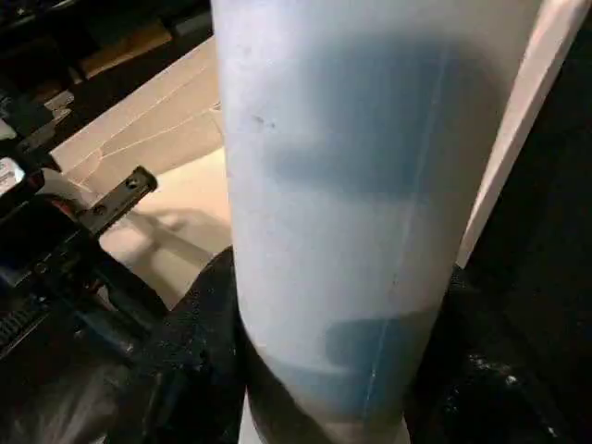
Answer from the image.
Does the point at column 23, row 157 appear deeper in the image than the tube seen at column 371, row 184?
yes
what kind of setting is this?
a dim, cluttered spot with dark surroundings
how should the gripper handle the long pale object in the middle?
hold it firmly but gently so it doesn't get squashed or slip out.
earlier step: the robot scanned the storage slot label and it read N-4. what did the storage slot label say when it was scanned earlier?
the slot label read N-4.
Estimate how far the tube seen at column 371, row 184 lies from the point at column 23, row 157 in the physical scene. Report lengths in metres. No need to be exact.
0.16 m
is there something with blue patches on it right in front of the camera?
yes, there's a pale cylinder-like object with blurry blue patches up close.
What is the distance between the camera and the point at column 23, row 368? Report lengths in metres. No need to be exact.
0.22 m
